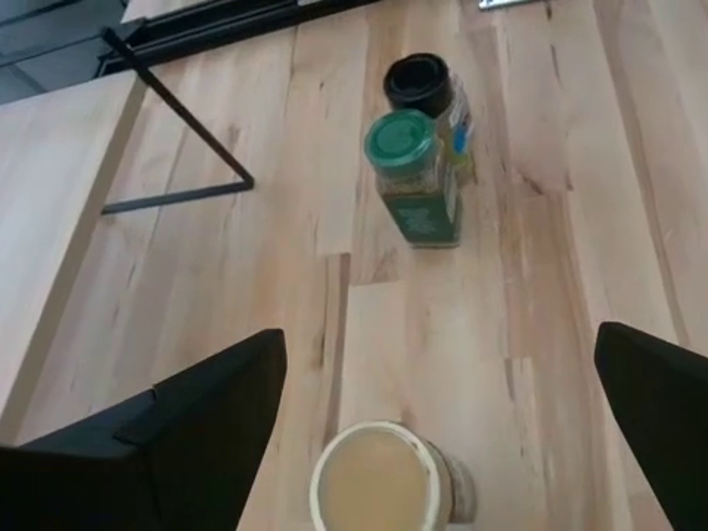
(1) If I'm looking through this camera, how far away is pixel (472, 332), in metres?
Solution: 0.326 m.
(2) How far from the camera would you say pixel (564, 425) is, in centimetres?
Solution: 27.7 cm.
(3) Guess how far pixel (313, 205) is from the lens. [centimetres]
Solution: 43.5 cm.
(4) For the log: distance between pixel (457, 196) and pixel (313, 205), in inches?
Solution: 5.6 in.
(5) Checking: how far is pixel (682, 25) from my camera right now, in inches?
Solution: 14.7 in.
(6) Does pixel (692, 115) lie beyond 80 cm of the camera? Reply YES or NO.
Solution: NO.
